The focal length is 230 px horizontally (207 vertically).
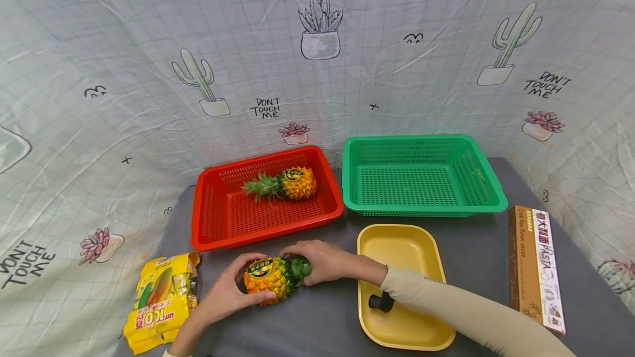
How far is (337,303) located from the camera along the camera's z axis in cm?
49.1

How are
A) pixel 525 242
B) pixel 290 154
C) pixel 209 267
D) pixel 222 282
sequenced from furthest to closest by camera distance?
pixel 290 154
pixel 209 267
pixel 525 242
pixel 222 282

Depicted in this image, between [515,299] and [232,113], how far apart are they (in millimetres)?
735

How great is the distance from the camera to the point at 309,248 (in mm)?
463

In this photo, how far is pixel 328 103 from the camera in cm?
57.1

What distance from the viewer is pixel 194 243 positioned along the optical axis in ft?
1.658

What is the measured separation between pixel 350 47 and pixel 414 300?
52.0 cm

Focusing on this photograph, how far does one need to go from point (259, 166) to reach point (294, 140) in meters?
0.137

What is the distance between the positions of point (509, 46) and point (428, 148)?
296mm

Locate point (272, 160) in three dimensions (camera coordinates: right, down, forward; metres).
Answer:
(-0.140, -0.066, 0.687)

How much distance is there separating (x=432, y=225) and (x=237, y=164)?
573 mm

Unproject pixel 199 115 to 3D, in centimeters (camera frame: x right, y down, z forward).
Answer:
(-28.8, -17.2, 55.5)

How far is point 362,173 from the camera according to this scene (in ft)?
2.340

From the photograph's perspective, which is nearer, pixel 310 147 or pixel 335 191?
pixel 335 191

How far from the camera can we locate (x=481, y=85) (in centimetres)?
53.4

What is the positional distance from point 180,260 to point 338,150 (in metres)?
0.511

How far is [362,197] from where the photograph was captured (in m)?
0.660

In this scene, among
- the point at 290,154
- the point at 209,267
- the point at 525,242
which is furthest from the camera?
the point at 290,154

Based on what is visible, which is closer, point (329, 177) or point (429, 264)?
point (429, 264)

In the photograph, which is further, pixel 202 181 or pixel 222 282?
pixel 202 181

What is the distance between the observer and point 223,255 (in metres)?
0.631

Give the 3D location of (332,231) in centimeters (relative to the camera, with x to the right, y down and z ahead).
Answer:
(3.1, 14.8, 60.7)

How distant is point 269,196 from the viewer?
0.660 meters
